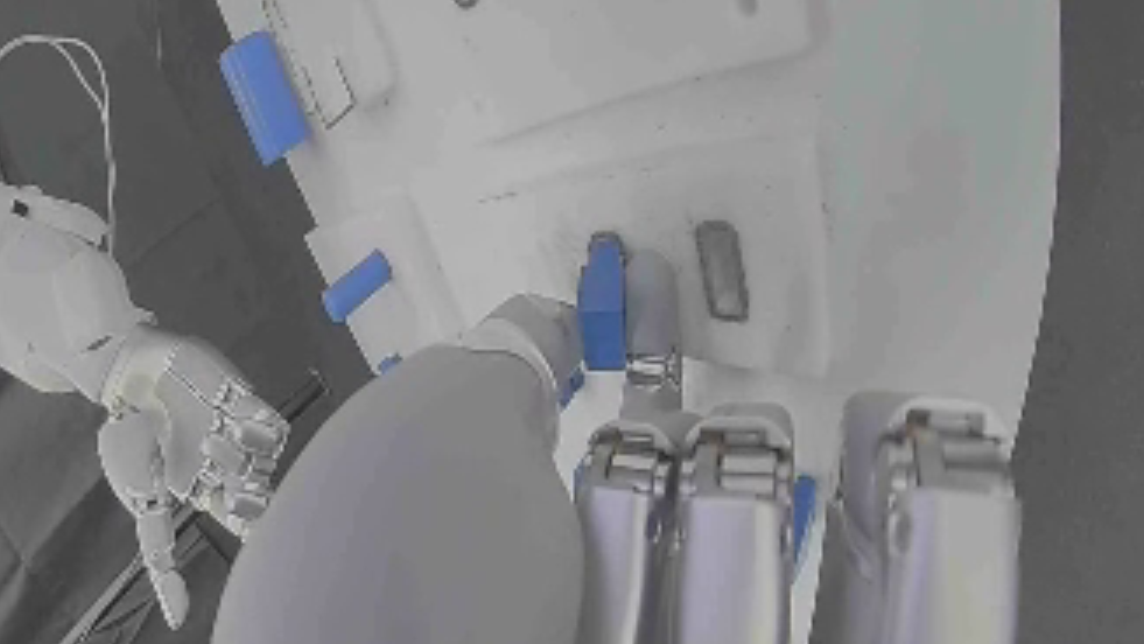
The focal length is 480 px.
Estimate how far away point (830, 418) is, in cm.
12.2
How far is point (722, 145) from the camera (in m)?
0.102
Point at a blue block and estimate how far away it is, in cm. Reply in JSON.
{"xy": [264, 96], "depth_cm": 21.7}
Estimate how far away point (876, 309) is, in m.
0.097
